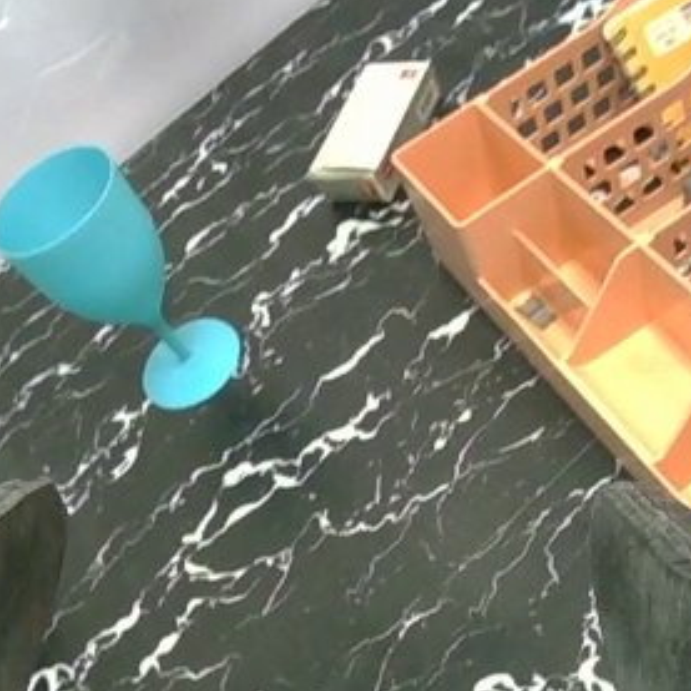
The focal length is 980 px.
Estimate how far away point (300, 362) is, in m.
0.643
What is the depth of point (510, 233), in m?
0.555
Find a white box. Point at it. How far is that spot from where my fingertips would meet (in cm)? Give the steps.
Where the fingertips would meet: pixel (317, 499), depth ≈ 14.9 cm
White box: pixel (387, 106), depth ≈ 70.5 cm
Ahead = object depth - fingertip depth = 70.5 - 14.9 = 55.6 cm
Right of the fingertips ≈ 2.0 cm
Down from the fingertips ≈ -22.0 cm
Straight-line distance = √(ahead² + right² + down²) = √(55.6² + 2.0² + (-22.0)²) = 59.8 cm
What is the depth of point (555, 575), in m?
0.501
